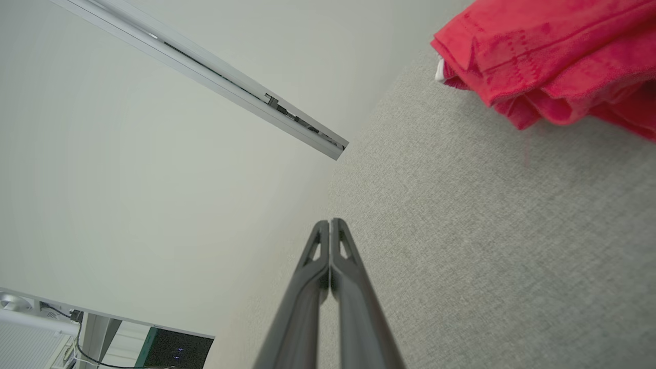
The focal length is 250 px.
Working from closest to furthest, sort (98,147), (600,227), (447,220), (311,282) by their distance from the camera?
1. (311,282)
2. (600,227)
3. (447,220)
4. (98,147)

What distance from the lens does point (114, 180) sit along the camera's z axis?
46.8 cm

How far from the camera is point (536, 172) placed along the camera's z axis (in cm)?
14.4

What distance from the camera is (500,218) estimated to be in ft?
0.492

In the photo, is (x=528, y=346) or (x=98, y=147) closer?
(x=528, y=346)

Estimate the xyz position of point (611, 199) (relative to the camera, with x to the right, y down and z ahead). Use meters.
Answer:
(0.129, 0.007, 0.110)

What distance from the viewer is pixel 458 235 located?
0.554ft

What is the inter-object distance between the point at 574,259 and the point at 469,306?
0.189 feet

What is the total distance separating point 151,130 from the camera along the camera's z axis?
0.434 m

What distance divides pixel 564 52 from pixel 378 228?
7.27 inches

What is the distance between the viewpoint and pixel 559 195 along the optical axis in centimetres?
12.9

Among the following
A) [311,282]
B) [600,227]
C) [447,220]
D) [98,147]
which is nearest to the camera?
[311,282]

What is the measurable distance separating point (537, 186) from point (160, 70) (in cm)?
50.5

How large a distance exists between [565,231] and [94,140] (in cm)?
61.0

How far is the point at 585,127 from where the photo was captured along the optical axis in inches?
5.18

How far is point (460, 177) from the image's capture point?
0.618 ft

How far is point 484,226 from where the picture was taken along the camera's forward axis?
0.514 ft

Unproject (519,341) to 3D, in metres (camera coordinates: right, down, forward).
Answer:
(0.092, 0.075, 0.117)

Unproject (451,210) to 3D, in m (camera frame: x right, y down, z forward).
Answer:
(0.089, 0.019, 0.182)

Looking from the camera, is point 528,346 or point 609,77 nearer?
point 609,77

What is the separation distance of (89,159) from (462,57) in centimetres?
58.5

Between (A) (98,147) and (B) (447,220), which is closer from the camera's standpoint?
(B) (447,220)

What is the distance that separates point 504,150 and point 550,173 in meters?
0.035
